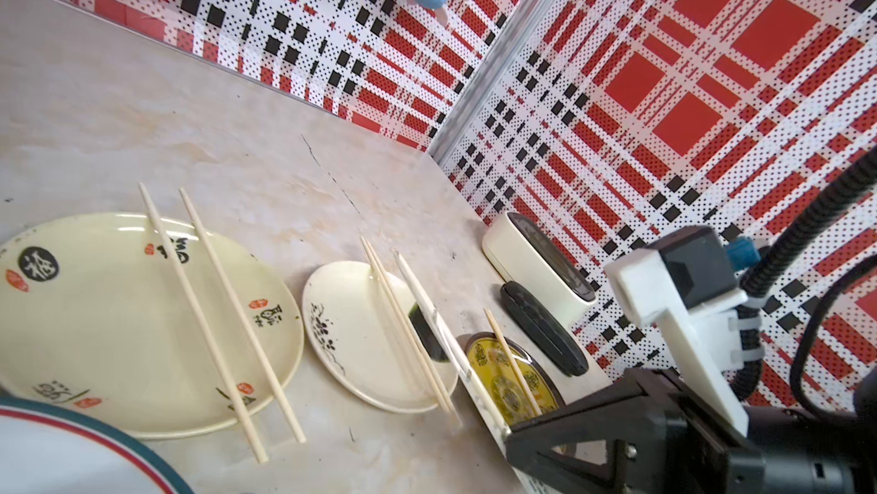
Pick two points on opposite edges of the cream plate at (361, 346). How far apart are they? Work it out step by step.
True size ≈ 13.4 cm
Opposite edges: (321, 267), (396, 412)
Apparent size = √((396 − 321)² + (412 − 267)²) = 163 px
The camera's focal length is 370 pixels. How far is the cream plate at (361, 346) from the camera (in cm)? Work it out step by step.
Distance from the camera = focal length × true size / apparent size = 370 × 13.4 / 163 = 30.4 cm
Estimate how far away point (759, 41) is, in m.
0.536
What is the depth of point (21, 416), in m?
0.144
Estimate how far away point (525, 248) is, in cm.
56.4
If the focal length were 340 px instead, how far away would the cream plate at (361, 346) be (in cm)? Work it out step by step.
Distance from the camera = focal length × true size / apparent size = 340 × 13.4 / 163 = 28.0 cm
